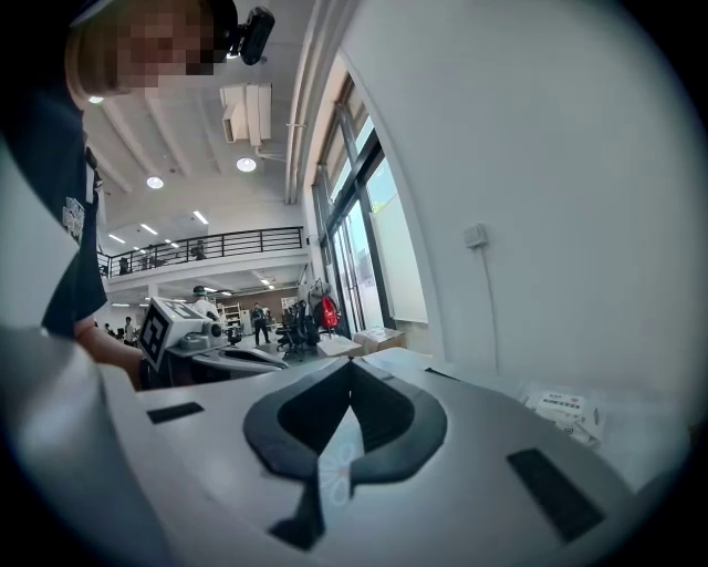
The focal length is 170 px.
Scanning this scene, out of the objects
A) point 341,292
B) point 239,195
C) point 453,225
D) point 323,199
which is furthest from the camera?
point 239,195

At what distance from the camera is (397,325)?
1.93 meters

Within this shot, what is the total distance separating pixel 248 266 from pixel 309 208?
7.951 feet

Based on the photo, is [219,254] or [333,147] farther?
[219,254]

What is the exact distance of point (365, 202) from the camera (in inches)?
78.74

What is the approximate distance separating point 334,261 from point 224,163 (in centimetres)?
458.3

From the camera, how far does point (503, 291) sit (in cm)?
52.6

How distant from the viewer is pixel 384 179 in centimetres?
167.4

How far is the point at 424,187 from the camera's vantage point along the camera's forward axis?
815 millimetres

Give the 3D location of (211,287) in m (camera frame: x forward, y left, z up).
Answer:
(4.831, 4.964, -0.290)

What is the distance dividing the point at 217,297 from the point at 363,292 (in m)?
5.66

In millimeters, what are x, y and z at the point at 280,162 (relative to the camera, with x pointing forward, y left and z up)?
(4178, 2188, 3501)

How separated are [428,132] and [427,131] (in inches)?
0.53

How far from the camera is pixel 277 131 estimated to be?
3076 mm

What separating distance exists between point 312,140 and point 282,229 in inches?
104.79

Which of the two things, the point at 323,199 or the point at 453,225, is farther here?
the point at 323,199

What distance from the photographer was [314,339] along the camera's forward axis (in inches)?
127.13

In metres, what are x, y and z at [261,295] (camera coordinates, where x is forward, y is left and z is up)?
(5.435, 3.231, -0.563)

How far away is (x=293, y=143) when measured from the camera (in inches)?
127.16

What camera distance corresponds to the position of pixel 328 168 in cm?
373.4

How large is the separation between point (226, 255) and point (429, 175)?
546.6 centimetres

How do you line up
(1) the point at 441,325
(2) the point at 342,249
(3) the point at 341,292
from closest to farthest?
(1) the point at 441,325
(2) the point at 342,249
(3) the point at 341,292
